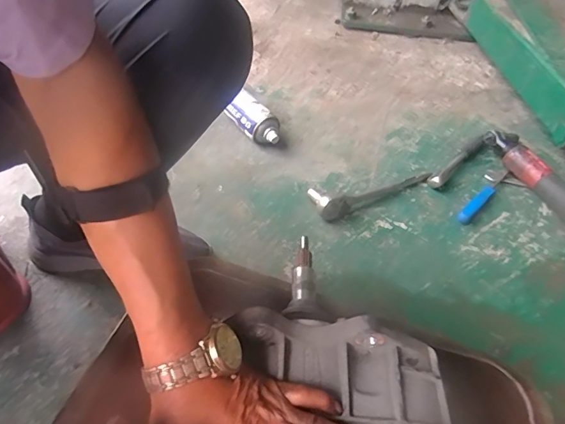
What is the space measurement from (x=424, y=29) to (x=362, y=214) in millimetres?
712

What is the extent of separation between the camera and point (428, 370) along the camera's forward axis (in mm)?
402

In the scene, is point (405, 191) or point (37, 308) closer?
point (37, 308)

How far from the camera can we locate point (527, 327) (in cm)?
62.3

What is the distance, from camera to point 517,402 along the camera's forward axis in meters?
0.46

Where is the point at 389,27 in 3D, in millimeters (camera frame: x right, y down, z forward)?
(292, -508, 1230)

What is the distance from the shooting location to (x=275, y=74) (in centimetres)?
101.4

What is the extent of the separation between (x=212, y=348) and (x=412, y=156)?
0.64m

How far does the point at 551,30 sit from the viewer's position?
916mm

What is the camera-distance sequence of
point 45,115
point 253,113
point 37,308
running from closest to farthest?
point 45,115, point 37,308, point 253,113

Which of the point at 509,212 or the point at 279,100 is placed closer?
the point at 509,212

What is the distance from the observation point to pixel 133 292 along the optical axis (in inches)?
12.43

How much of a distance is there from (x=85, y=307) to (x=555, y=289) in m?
0.67

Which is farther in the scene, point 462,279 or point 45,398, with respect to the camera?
point 462,279

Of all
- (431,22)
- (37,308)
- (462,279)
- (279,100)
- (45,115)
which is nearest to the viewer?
(45,115)

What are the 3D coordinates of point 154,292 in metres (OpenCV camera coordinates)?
(-0.092, 0.058, 0.313)

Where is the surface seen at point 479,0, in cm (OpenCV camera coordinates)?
(47.5, -51.1, 109.2)

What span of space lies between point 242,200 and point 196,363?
45.2 centimetres

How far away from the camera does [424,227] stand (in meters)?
0.74

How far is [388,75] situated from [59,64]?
918 mm

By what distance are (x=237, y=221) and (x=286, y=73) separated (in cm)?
47.1

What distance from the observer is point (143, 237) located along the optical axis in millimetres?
309

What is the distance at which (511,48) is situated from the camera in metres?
0.99
